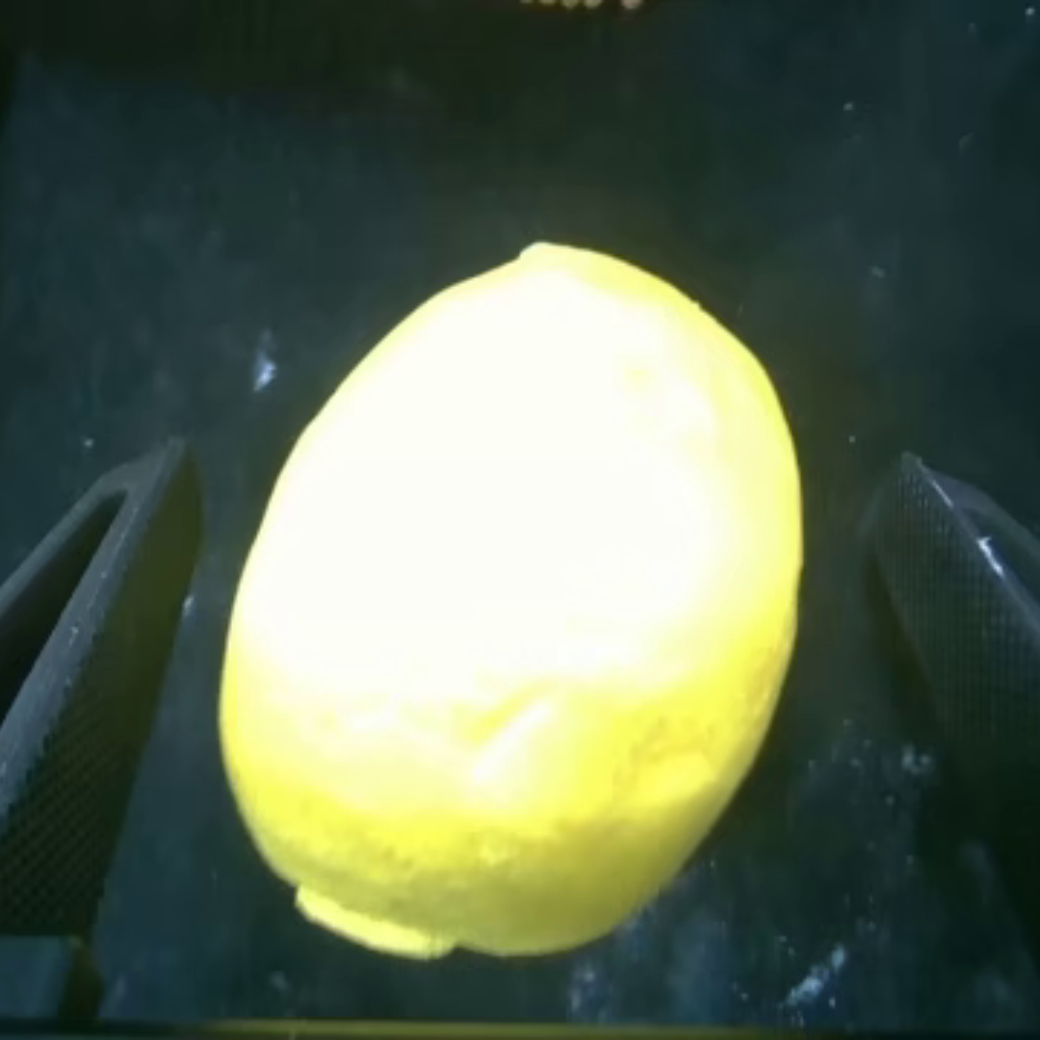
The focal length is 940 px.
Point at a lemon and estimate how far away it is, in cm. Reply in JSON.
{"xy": [518, 590], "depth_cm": 8.6}
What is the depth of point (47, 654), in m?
0.091
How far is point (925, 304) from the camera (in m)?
0.139
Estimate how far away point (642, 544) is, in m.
0.086
